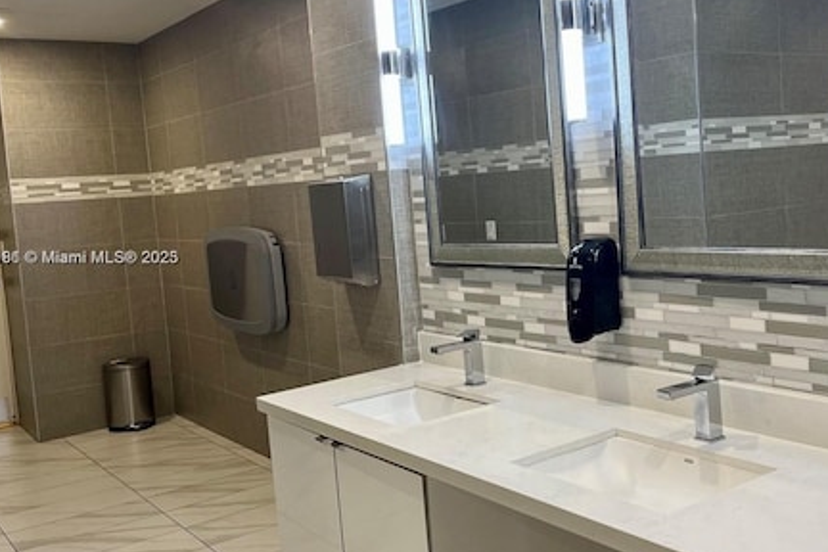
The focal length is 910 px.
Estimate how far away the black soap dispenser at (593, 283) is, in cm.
225.2
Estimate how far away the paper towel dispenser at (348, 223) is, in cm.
306.4
